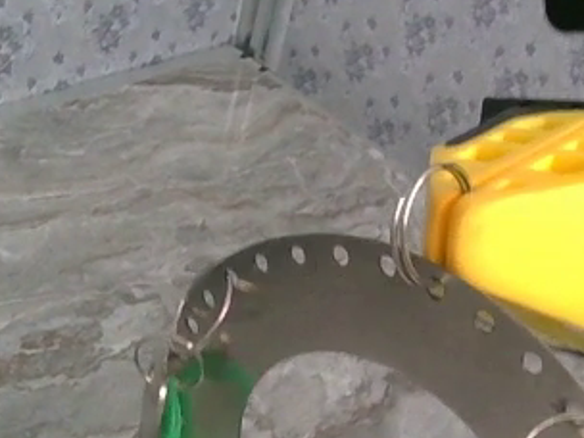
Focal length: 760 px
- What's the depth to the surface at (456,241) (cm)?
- 14 cm
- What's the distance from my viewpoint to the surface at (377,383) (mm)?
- 535 mm
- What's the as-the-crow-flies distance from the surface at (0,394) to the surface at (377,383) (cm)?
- 24 cm
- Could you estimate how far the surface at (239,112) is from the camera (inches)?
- 30 in
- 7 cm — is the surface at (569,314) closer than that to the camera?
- No
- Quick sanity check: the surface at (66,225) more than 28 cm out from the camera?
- Yes
